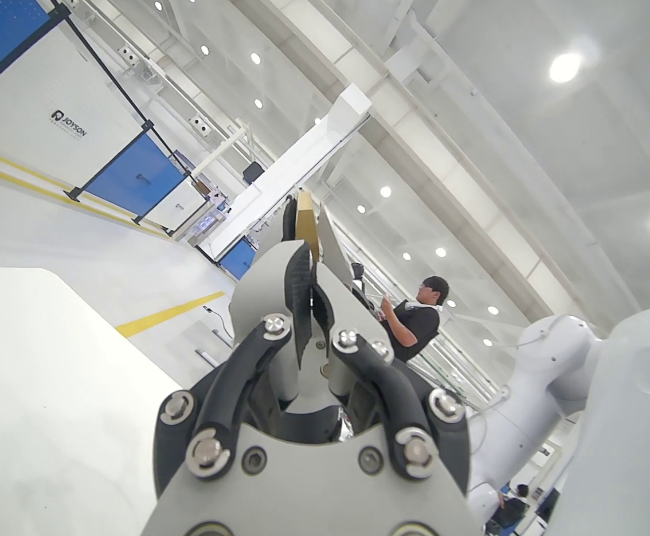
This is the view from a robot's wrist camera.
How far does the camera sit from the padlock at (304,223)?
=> 0.162 meters
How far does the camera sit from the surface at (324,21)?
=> 5.664 meters
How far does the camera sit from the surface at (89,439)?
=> 0.300 meters
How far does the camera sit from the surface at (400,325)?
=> 1.652 meters
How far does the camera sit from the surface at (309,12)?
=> 5.616 meters
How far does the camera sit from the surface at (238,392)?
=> 0.082 meters
